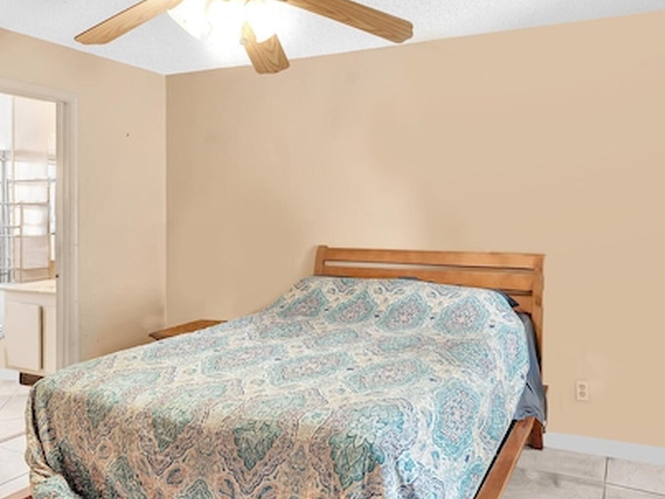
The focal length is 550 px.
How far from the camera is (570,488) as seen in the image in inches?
100

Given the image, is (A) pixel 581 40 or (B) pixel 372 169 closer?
(A) pixel 581 40

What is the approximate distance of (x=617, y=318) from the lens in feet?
9.05

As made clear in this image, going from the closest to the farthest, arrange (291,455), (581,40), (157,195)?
1. (291,455)
2. (581,40)
3. (157,195)

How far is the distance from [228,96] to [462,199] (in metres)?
1.91

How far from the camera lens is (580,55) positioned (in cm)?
282

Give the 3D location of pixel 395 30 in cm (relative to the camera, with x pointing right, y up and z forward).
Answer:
(24, 81, 202)

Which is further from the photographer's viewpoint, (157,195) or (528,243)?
(157,195)

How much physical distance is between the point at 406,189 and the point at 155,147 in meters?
2.03

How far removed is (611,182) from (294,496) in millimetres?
2251

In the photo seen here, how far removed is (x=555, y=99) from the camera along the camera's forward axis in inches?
114

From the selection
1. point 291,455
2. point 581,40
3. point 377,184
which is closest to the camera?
point 291,455

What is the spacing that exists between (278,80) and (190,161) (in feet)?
3.04

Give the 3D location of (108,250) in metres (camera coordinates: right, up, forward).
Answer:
(-1.50, 0.00, 3.99)

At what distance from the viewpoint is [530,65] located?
2950 mm

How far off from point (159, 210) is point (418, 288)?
89.5 inches

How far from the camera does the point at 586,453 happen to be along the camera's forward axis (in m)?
2.86

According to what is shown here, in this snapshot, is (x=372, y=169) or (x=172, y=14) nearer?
(x=172, y=14)

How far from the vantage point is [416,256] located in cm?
329

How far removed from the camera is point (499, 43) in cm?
303

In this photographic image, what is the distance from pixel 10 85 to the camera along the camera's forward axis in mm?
3412

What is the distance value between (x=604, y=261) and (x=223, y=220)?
2.58 m

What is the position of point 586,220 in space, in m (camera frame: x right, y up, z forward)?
(1.37, 0.16, 2.82)
